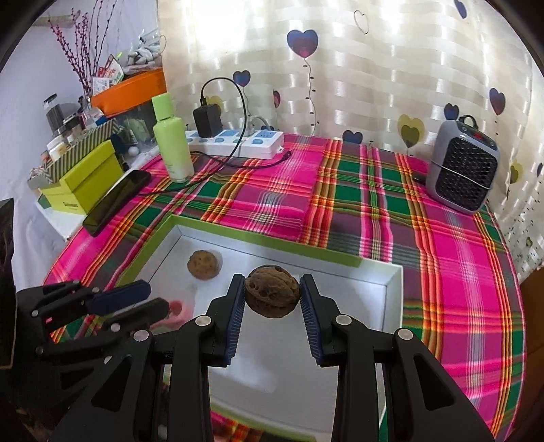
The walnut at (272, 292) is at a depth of 4.0 inches.
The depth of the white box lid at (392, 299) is 5.8 inches.
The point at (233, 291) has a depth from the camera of 3.9 inches.
